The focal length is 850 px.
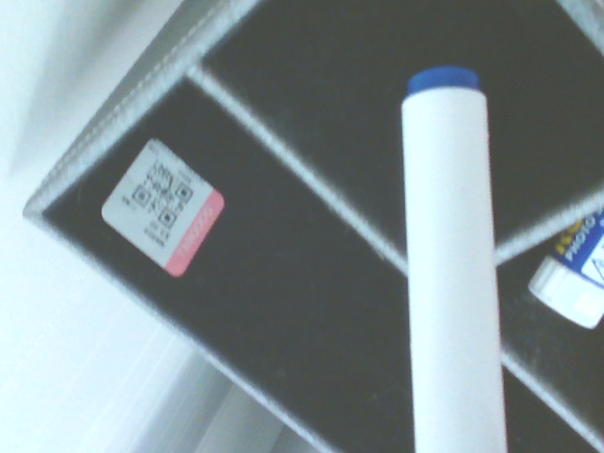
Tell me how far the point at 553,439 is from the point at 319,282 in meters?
0.086

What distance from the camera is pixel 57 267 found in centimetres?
30.0

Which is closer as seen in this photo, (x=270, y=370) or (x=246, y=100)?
(x=246, y=100)

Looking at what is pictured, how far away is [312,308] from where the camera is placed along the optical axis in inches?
11.20

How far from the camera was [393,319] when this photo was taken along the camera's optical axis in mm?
303

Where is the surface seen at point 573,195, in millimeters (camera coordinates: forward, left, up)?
(201, -62, 7)

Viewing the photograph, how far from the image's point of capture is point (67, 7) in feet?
0.705

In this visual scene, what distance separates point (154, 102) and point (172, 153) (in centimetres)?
6.1

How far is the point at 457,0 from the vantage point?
24.8 centimetres

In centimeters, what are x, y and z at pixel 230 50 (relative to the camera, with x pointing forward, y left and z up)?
(19.7, 1.7, 4.1)

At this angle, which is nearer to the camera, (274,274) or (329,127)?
(329,127)

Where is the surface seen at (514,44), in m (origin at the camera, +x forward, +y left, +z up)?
(0.256, -0.063, 0.054)

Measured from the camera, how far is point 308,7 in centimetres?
21.5

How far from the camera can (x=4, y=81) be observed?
0.206 m

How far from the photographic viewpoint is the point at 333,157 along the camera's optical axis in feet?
0.689

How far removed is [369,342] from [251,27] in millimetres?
132

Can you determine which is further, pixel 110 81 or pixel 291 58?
pixel 110 81

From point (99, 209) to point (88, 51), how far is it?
0.045m

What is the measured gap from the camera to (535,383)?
23.7 cm

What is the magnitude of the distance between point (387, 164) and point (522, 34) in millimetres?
72

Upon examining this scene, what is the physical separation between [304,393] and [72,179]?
0.104m
